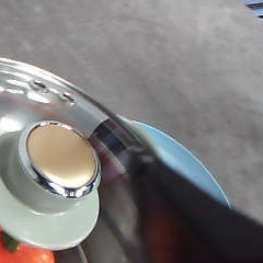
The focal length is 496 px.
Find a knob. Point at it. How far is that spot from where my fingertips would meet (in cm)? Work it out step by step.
Where the fingertips would meet: pixel (59, 160), depth ≈ 13.3 cm
Knob: pixel (54, 170), depth ≈ 23.7 cm
Forward = object depth - fingertip depth = 23.7 - 13.3 = 10.4 cm
Right of the fingertips ≈ -0.3 cm
Down from the fingertips ≈ 2.6 cm
Total distance = √(forward² + right² + down²) = √(10.4² + (-0.3)² + 2.6²) = 10.7 cm
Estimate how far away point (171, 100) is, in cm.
67.4
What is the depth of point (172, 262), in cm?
10.0
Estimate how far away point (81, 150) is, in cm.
25.5
